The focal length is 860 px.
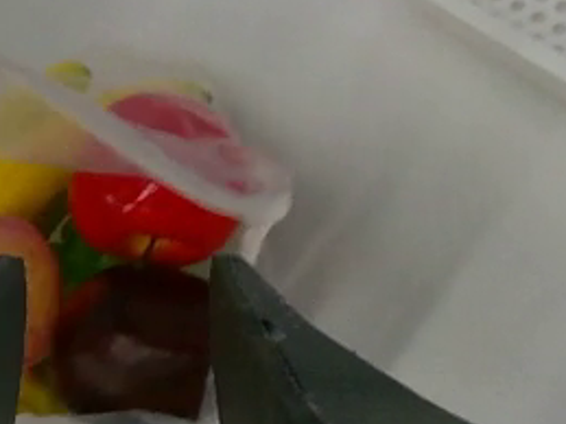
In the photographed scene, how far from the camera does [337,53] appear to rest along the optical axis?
465 mm

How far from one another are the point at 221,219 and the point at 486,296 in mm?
129

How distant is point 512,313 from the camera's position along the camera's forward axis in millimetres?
401

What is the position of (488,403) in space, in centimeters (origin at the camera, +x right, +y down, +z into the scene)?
(8.6, 8.1, 39.2)

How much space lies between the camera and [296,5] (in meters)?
0.48

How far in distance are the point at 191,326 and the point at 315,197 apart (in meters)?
0.12

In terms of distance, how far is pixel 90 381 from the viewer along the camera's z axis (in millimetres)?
345

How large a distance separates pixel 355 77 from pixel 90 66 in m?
0.16

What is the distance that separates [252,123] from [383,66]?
7.4 cm

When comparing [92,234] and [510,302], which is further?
[510,302]

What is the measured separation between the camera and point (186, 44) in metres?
0.49

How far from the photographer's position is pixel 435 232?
16.57 inches

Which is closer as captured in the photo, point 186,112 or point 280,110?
point 186,112

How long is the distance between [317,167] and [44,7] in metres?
0.22

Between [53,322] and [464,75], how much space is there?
23.4 centimetres

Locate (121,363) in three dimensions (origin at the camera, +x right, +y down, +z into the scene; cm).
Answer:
(-6.5, 6.1, 34.3)

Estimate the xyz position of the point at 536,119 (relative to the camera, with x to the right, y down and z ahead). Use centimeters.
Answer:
(11.7, -4.4, 42.5)

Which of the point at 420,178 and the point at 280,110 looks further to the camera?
the point at 280,110

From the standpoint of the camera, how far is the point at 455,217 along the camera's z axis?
42.1 centimetres

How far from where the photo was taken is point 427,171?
43.1 centimetres

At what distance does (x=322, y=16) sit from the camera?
475 mm

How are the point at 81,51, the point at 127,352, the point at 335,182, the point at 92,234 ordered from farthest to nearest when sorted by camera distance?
1. the point at 81,51
2. the point at 335,182
3. the point at 92,234
4. the point at 127,352

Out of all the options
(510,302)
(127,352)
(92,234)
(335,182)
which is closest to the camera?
(127,352)
